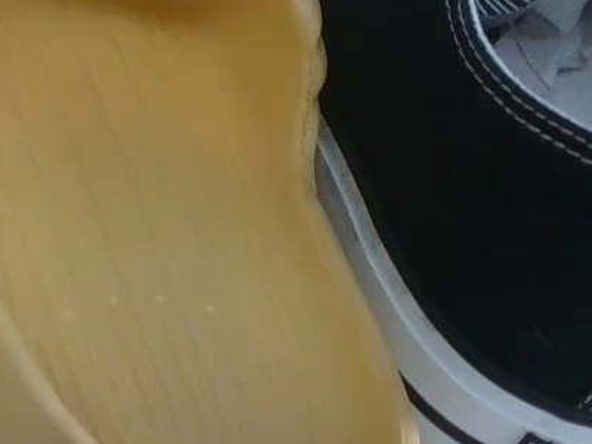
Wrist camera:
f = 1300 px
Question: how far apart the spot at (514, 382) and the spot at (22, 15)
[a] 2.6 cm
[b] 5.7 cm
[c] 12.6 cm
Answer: c

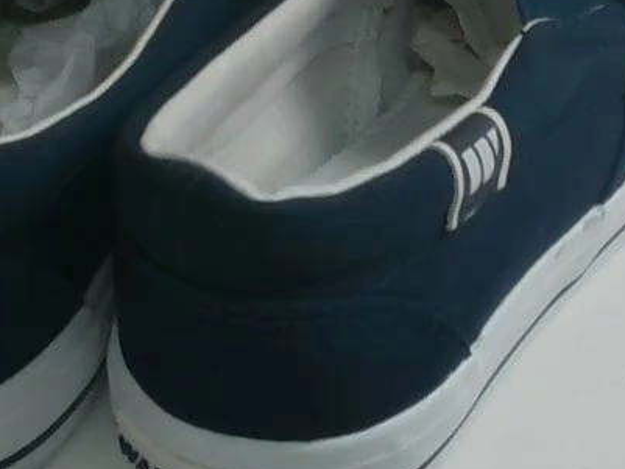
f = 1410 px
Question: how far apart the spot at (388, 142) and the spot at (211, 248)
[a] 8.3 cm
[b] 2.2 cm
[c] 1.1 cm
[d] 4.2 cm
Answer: a

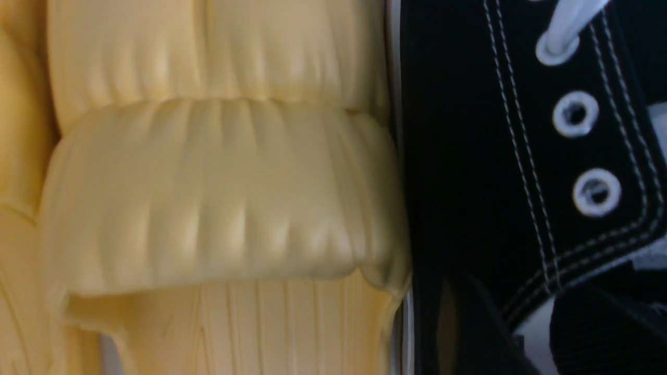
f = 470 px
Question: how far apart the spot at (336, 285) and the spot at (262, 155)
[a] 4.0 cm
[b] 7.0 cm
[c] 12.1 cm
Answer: b

